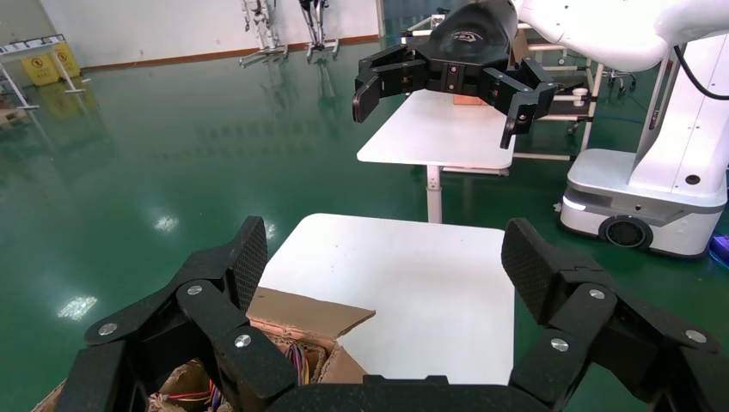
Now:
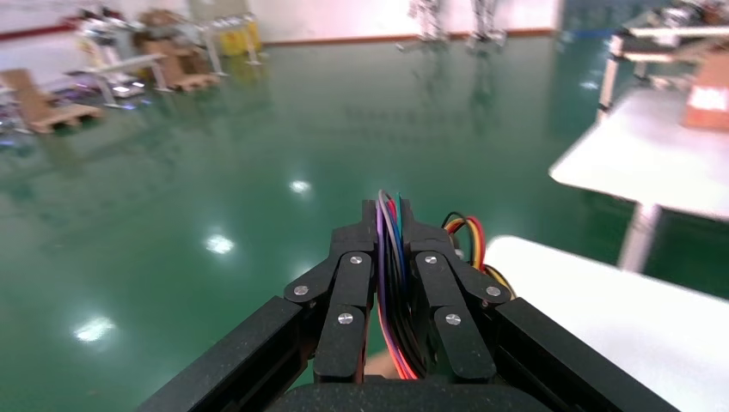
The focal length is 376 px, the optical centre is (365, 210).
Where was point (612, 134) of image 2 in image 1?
[404, 122]
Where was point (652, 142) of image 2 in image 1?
[433, 125]
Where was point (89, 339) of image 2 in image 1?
out of view
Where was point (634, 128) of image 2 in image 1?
[420, 111]
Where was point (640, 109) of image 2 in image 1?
[426, 95]
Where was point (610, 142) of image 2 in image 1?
[402, 129]
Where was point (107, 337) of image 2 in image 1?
out of view
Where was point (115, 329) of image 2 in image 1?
out of view
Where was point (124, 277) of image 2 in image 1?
out of view
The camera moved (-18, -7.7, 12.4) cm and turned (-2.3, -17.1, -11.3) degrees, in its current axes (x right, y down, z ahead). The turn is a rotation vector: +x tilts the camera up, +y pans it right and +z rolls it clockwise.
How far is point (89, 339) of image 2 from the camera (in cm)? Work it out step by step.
Match in image 1: out of view, so can't triangulate
Estimated depth ≈ 156.5 cm
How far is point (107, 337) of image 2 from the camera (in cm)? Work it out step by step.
Match in image 1: out of view, so can't triangulate
Estimated depth ≈ 156.7 cm
